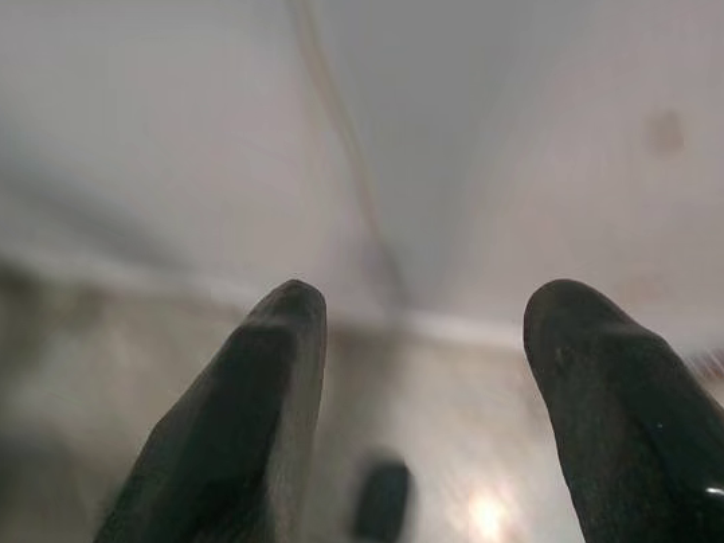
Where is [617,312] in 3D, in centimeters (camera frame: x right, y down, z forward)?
(3.9, 0.6, 8.2)

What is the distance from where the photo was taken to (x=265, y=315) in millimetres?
82

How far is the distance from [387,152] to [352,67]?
0.055 metres

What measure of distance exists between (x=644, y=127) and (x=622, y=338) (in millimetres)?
150

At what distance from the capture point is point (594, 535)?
0.075m

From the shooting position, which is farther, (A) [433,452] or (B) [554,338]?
(A) [433,452]

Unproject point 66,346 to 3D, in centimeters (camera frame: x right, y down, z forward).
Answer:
(-47.8, 12.1, 89.4)

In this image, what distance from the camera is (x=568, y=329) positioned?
82mm

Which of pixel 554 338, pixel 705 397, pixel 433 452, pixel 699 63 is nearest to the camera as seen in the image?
pixel 705 397

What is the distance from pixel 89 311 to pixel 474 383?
63.5cm

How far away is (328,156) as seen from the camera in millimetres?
259

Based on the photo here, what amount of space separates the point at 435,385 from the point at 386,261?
0.998 feet

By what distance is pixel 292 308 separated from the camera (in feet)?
0.275

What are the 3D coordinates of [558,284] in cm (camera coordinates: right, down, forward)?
(3.5, 0.2, 9.5)

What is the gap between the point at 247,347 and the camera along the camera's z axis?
7.3 cm

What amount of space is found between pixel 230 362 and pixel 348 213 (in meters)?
0.252

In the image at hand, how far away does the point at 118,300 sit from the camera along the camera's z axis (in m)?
0.890

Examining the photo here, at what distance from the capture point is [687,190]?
22.5cm

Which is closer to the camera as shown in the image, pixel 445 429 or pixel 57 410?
pixel 445 429

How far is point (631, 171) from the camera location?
220mm

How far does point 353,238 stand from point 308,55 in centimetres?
17.1

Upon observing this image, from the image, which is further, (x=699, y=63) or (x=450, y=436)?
(x=450, y=436)

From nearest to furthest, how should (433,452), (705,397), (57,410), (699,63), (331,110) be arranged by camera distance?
(705,397), (699,63), (331,110), (433,452), (57,410)
